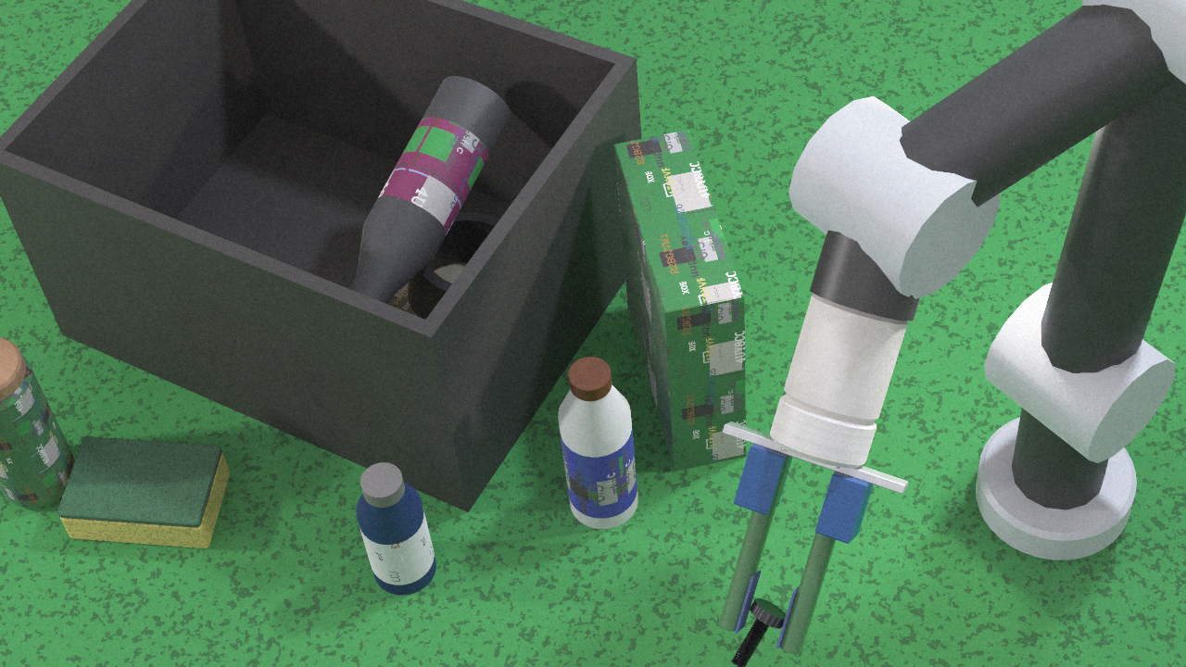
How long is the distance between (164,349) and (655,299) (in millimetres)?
423

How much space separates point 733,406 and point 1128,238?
1.175ft

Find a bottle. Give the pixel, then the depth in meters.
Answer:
[395,531], 1.429 meters

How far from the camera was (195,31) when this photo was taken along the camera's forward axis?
5.481ft

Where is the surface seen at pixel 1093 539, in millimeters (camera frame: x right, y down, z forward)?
(366, 151, 1455)

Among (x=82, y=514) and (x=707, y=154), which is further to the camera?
(x=707, y=154)

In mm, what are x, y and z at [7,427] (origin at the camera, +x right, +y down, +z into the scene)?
(-435, 70, 1478)

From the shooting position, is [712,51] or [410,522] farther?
[712,51]

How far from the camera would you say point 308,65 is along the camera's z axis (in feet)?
5.661

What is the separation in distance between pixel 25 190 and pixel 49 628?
331 mm

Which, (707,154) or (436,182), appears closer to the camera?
(436,182)

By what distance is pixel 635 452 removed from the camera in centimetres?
156.1

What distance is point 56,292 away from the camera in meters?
1.616

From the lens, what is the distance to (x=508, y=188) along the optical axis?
171.2 cm

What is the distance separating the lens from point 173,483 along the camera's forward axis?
152.8 centimetres

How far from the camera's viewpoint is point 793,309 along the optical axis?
5.375 feet

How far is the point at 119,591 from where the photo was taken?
151.4cm

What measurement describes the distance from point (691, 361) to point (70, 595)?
507 millimetres

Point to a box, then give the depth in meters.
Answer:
(682, 297), 1.399 meters
